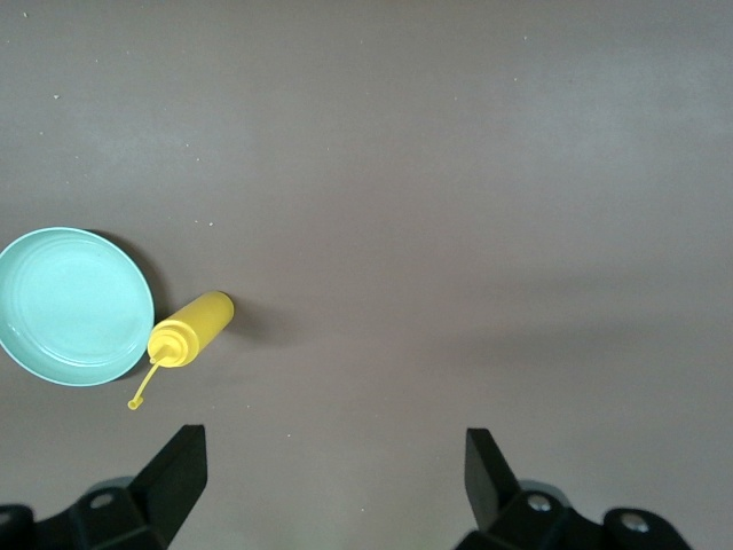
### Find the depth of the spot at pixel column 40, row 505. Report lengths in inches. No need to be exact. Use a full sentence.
From where the picture was taken, the spot at pixel column 40, row 505 is about 24 in away.

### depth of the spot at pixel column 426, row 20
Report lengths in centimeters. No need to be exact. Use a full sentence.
Along the camera's viewing axis, the spot at pixel column 426, row 20 is 50 cm out.

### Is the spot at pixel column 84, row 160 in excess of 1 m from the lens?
No.

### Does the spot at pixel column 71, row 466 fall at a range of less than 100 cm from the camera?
Yes.

